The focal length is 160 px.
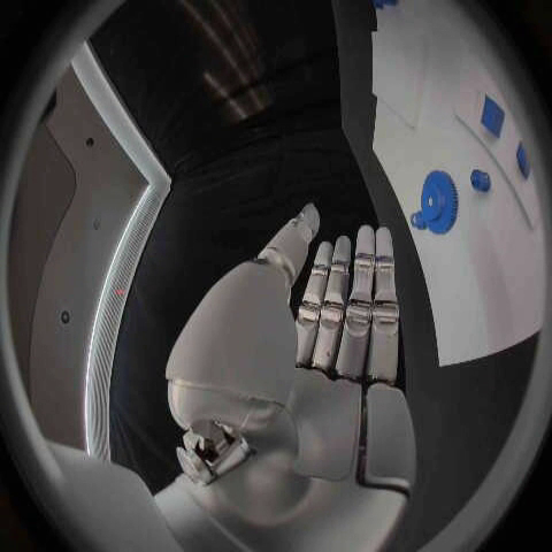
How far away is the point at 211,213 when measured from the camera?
1.08 m

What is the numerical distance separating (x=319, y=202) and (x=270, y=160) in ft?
1.81

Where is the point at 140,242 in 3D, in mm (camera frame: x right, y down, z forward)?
(-1413, -282, 1233)

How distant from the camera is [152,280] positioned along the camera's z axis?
107.0cm

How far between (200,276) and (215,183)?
2.368 ft

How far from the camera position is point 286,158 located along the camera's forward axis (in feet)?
3.44

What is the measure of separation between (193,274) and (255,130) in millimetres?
1108

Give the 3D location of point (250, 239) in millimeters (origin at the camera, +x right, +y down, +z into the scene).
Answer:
(-156, -169, 888)

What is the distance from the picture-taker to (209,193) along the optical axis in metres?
1.18

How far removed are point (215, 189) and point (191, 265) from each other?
574 millimetres

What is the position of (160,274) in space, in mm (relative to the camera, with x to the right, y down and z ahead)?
(-948, -11, 1056)

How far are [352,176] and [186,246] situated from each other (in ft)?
4.02

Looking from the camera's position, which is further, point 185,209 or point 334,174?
point 185,209

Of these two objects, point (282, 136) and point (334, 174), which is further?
point (282, 136)

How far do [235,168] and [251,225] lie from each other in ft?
1.99

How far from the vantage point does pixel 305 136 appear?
3.588 feet

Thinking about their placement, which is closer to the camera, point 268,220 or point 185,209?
point 268,220

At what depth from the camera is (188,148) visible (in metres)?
1.29

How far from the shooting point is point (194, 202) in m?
1.21

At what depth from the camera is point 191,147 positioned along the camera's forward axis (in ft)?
4.19

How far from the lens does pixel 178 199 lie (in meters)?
1.35
